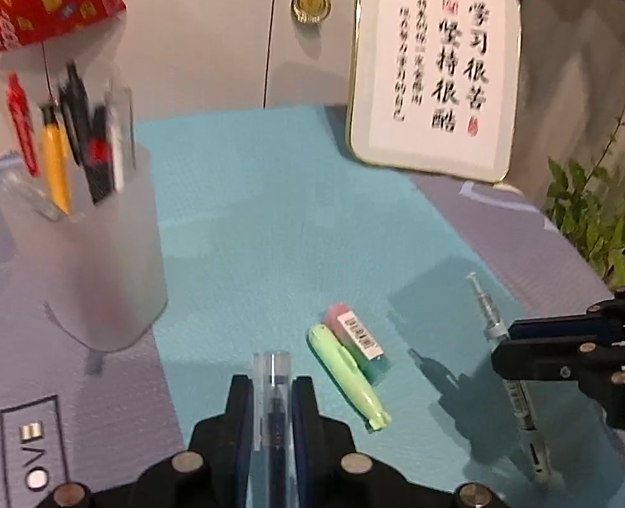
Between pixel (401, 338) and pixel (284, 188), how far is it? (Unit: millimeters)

163 millimeters.

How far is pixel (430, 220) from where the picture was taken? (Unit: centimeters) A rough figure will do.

33 centimeters.

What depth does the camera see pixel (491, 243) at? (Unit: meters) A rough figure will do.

0.32 meters.

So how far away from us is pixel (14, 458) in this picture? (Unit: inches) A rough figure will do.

5 inches.

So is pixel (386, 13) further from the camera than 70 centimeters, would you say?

No.

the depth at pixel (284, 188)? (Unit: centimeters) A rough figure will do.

33 centimeters.

